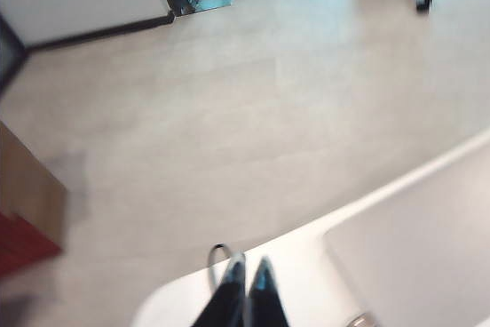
How far should the end effector advance along its axis to be level with the laptop (cm)? Tell me briefly. Answer: Approximately 18.7 centimetres.
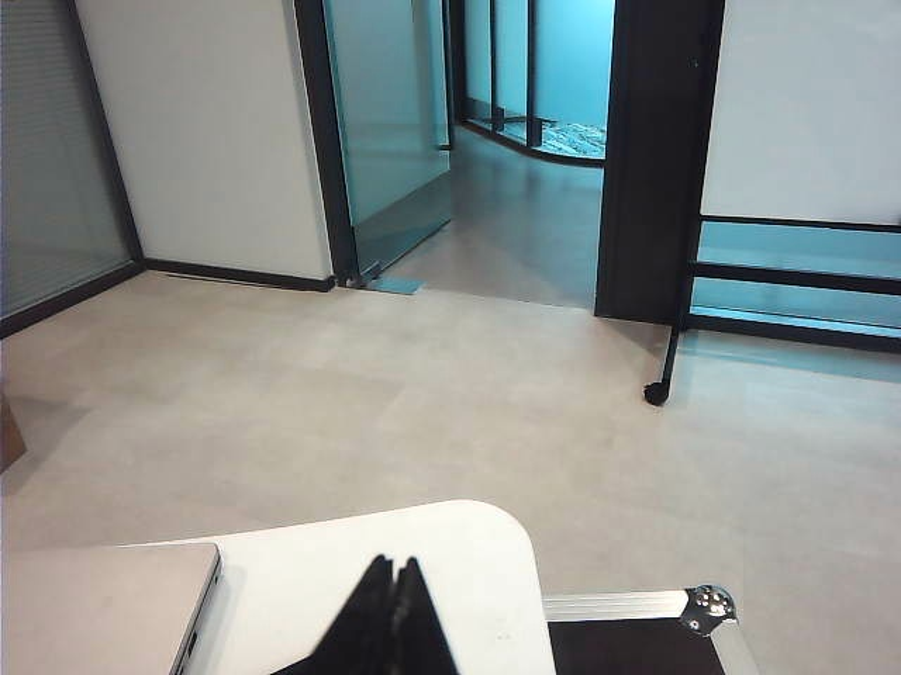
How far should the end effector advance along its axis to be level with the laptop (cm)? Tell me briefly. Answer: Approximately 16.0 centimetres.
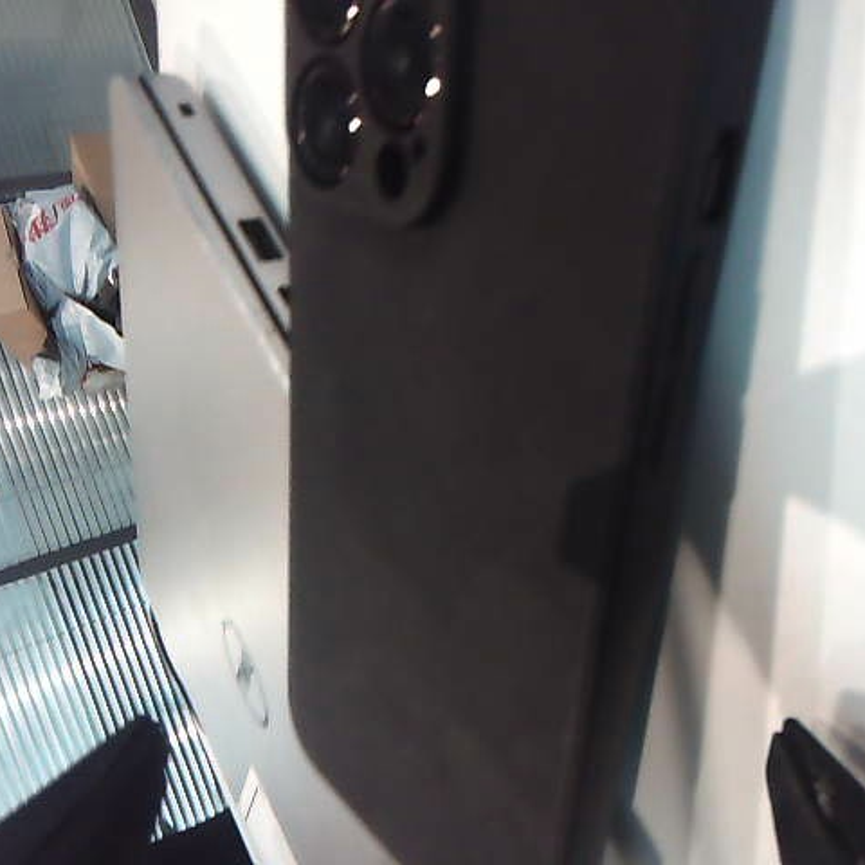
How far should the end effector advance along its axis to be level with the black phone (cm)? Tell me briefly. Answer: Approximately 4.0 centimetres.
